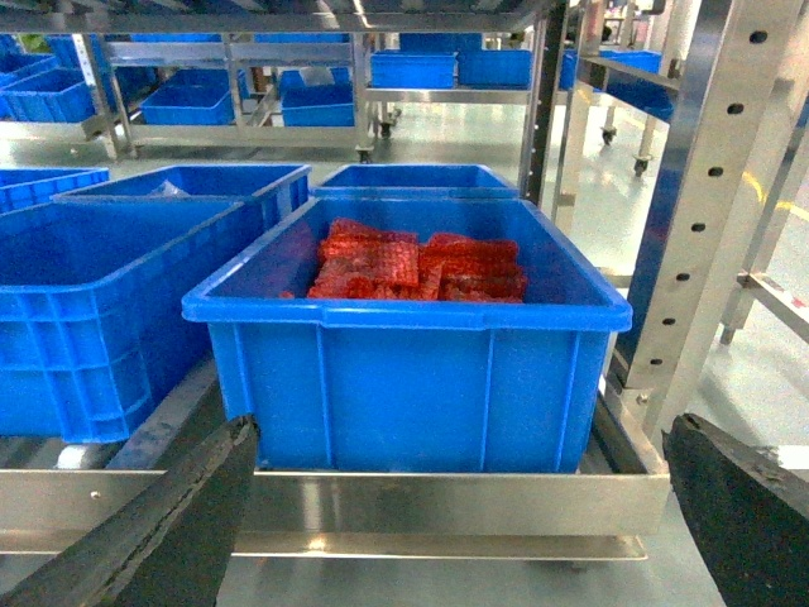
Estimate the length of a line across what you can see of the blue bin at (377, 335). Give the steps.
Actual size ~ 31.5 cm
Opposite edges: (211, 335), (608, 335)
Size in pixels = 608 - 211 = 397 px
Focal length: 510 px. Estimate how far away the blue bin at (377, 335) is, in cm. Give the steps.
Distance from the camera = focal length * actual size / size in pixels = 510 * 31.5 / 397 = 40.5 cm
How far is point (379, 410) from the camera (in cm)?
42.9
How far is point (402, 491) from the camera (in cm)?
42.8
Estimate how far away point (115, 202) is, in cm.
82.1
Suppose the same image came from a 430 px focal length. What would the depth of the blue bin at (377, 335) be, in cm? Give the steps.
Distance from the camera = focal length * actual size / size in pixels = 430 * 31.5 / 397 = 34.1 cm
